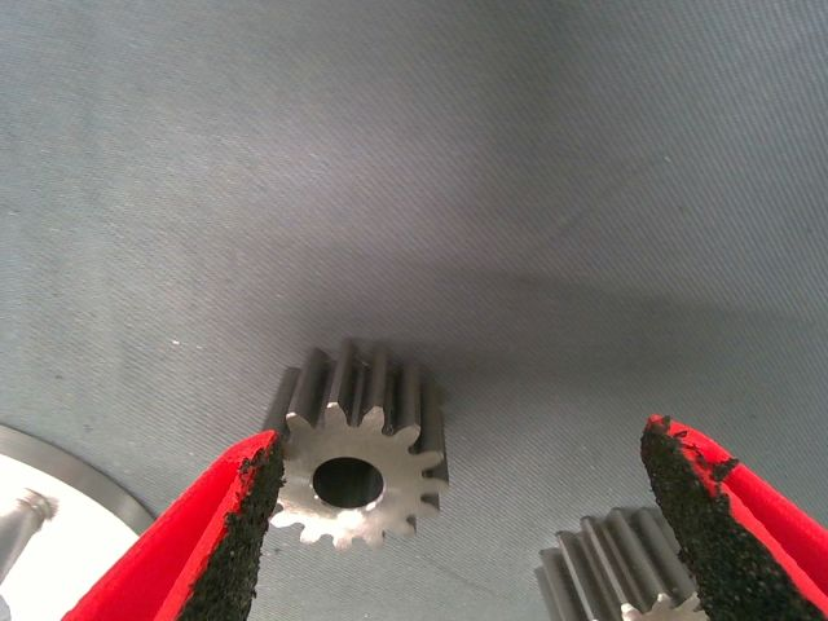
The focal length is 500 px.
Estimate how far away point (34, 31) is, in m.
0.086
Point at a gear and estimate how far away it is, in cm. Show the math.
Position in the image: (366, 472)
Endpoints: (353, 347), (361, 537)
Span in the image = sqrt((361 - 353)**2 + (537 - 347)**2) = 190 px
True span ~ 4.3 cm
Depth = focal length * true span / span in the image = 500 * 4.3 / 190 = 11.3 cm
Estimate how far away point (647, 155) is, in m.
0.108
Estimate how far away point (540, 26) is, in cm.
9.5
